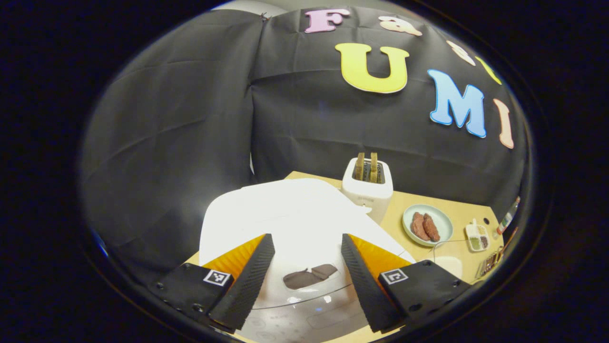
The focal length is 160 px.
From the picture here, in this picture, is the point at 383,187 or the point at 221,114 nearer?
the point at 383,187

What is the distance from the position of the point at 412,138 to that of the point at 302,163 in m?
0.576

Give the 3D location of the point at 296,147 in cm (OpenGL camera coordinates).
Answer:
(-5.4, 16.7, -79.0)

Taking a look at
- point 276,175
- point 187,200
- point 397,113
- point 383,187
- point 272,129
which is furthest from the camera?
point 276,175

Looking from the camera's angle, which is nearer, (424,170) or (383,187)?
(383,187)

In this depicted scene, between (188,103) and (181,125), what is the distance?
117 millimetres

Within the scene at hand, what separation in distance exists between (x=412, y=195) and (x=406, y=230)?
294 millimetres

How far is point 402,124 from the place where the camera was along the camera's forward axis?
1.740 ft

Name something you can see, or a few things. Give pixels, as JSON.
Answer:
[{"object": "white rice cooker", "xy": [294, 215]}, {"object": "dark button", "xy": [309, 277]}]

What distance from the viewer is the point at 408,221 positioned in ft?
1.367

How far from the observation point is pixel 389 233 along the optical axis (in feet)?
1.302

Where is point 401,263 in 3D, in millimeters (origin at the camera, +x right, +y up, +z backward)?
(70, -73, -77)

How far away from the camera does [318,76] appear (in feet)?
1.902

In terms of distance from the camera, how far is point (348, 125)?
0.640 m

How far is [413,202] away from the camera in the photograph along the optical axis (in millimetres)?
534

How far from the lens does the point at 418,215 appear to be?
422mm

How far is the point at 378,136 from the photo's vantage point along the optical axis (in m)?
0.605

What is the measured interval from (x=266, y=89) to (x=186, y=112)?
0.451m
